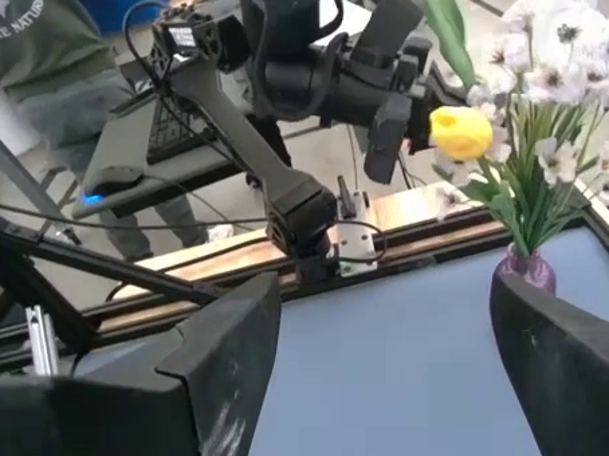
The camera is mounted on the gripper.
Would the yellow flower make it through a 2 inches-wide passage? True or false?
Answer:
true
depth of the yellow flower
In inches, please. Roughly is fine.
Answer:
about 11 inches
